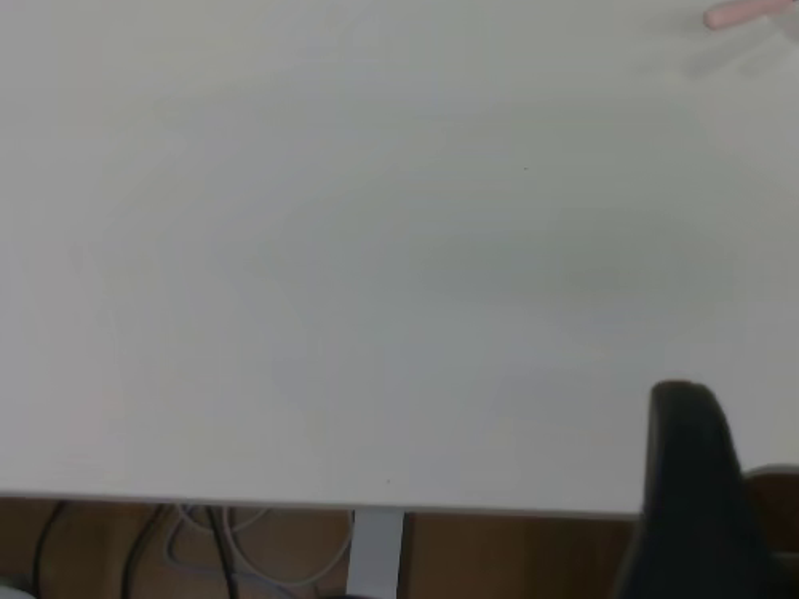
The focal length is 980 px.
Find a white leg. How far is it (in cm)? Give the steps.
Pixel: (374, 563)
Edges: (350, 551), (399, 556)
Span in the image = sqrt((399 - 350)**2 + (556 - 551)**2) = 49 px
Physical span ~ 6.8 cm
Distance from the camera = focal length * physical span / span in the image = 980 * 6.8 / 49 = 136.0 cm
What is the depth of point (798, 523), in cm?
131.0
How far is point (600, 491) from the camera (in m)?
0.459
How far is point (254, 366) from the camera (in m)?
0.494
